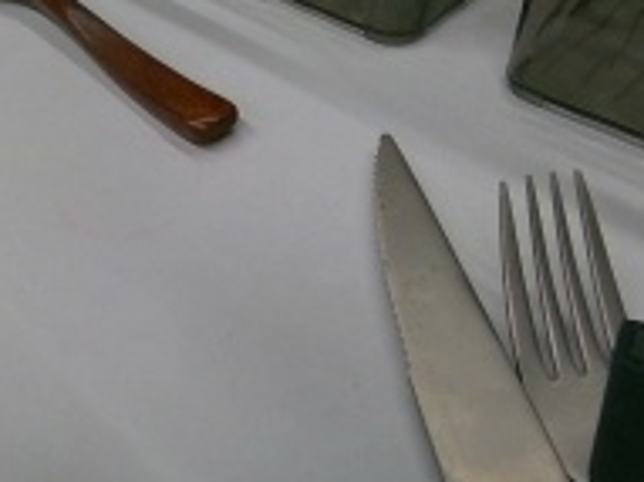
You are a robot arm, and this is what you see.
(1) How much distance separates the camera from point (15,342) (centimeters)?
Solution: About 15.5 centimeters from the camera.
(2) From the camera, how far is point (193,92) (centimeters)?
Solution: Around 20.6 centimeters.
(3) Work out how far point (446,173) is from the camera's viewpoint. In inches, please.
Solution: 7.7 inches or so.
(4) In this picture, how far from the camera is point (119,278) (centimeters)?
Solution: Roughly 16.8 centimeters.
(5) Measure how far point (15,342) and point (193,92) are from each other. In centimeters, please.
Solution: Estimated: 8.9 centimeters.
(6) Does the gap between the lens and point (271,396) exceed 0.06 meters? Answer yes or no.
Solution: Yes
